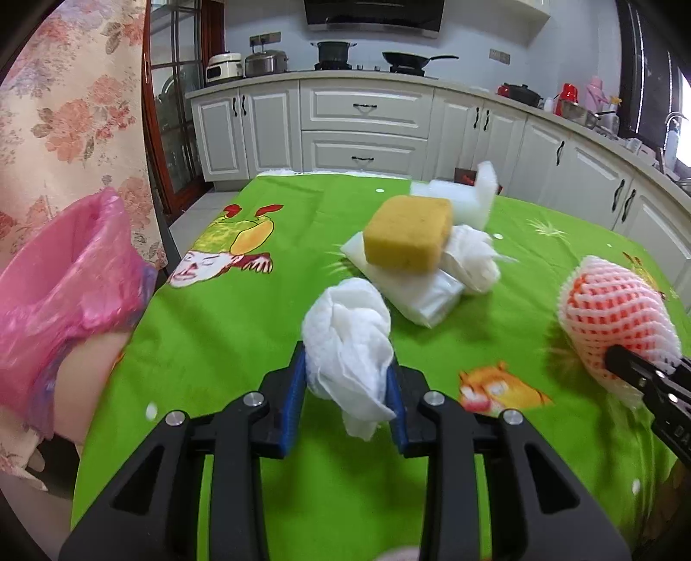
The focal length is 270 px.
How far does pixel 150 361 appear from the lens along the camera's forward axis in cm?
13.9

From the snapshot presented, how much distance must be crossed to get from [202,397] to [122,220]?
0.476 ft

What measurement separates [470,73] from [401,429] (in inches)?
86.01

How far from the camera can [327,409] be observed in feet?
0.421

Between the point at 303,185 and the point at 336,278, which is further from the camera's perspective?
the point at 303,185

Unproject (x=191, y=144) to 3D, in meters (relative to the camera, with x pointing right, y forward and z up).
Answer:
(-1.157, 1.585, 1.065)

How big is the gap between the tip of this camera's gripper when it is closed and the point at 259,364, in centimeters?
5.3

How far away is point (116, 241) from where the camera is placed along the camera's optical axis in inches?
5.53

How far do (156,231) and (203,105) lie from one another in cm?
137.9

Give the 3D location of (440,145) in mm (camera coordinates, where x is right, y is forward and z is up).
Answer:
(555, 1315, 800)

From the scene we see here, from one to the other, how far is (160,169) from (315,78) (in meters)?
1.113

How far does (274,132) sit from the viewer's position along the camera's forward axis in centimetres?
138.4

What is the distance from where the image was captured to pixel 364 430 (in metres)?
0.095

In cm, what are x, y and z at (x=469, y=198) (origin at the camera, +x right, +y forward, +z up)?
(12.1, 22.8, 8.2)

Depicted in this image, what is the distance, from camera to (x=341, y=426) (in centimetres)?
12.2

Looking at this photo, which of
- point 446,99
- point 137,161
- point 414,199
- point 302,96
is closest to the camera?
point 414,199

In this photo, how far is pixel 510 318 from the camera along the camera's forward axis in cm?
17.2

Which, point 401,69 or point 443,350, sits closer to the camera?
point 443,350

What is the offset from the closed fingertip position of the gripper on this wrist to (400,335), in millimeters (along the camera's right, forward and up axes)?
(36, 33, 2)

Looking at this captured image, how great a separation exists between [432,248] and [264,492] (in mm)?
157

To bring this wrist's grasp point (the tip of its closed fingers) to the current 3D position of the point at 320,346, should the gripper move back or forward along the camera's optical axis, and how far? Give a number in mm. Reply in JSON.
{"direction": "back", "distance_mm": 25}

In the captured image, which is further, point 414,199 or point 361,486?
point 414,199

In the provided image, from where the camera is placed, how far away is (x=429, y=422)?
6.9 centimetres

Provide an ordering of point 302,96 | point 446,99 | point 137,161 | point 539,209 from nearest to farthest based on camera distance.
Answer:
point 539,209, point 137,161, point 446,99, point 302,96

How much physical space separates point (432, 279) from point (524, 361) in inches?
3.48

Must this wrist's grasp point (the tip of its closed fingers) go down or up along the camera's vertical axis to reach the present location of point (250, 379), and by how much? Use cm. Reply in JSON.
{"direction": "down", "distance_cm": 1.9}

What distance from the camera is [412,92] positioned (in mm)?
1128
